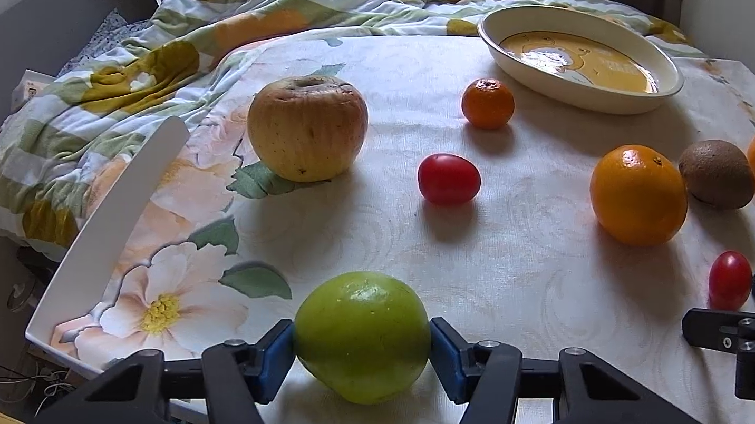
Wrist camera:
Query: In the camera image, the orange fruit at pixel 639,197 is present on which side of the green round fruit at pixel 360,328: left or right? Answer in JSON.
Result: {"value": "right"}
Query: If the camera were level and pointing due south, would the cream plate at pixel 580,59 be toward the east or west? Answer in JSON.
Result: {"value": "west"}
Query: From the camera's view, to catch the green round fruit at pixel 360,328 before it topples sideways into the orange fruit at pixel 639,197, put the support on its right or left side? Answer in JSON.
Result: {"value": "right"}
